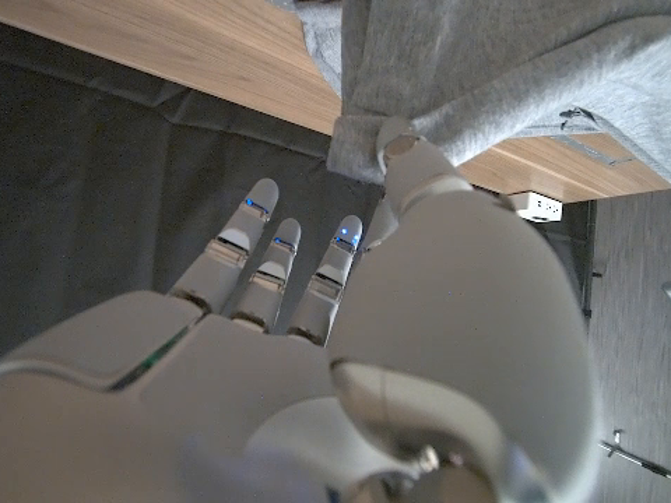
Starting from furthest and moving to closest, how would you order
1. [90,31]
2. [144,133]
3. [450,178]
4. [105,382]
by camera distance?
[144,133] > [90,31] > [450,178] > [105,382]

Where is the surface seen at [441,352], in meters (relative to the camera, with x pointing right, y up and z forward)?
(0.017, -0.015, 0.051)

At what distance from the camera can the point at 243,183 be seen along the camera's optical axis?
0.580 meters

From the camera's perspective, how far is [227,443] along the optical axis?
2.03 inches

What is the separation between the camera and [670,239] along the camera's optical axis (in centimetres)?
160.7

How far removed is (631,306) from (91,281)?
2282 mm

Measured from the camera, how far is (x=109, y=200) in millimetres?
483

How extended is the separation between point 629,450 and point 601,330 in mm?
542

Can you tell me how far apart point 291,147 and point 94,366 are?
2.021ft

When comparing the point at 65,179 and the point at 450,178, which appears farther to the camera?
the point at 65,179

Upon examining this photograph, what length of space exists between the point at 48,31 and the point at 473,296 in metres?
0.645

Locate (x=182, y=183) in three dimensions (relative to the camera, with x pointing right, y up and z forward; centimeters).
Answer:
(-26.6, 10.9, 53.2)

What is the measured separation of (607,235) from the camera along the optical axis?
5.659 feet

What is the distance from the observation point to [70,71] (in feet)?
1.509

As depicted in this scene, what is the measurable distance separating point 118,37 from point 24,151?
20.7 centimetres

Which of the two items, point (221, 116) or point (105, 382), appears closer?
point (105, 382)

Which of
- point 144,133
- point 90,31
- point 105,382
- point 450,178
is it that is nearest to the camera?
point 105,382

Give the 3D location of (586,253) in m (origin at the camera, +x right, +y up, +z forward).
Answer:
(0.773, -0.007, 0.984)

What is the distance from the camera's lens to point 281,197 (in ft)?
2.012

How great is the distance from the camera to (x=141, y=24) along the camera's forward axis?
0.400m

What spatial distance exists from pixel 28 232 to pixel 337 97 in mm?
503

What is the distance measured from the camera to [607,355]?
67.12 inches

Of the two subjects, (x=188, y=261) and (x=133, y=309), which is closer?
(x=133, y=309)
